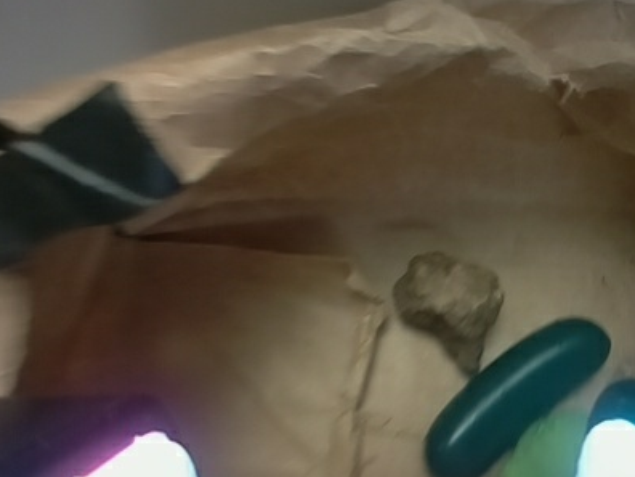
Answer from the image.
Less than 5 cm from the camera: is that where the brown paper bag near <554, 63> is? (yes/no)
No

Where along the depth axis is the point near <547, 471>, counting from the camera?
About 14.8 cm

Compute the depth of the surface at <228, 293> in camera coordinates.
About 19.3 cm

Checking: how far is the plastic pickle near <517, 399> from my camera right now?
About 15.9 cm

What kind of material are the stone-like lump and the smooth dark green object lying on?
Brown paper

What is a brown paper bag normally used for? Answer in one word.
Carrying

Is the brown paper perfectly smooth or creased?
Creased

